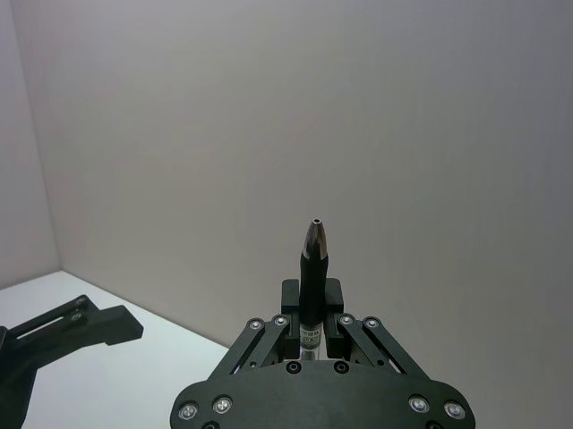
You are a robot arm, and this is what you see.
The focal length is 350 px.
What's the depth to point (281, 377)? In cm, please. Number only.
11.9
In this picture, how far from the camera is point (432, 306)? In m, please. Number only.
0.346
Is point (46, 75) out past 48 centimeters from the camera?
yes
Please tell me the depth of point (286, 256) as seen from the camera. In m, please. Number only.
0.435
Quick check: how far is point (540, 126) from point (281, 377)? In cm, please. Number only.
27.5
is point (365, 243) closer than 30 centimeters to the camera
no
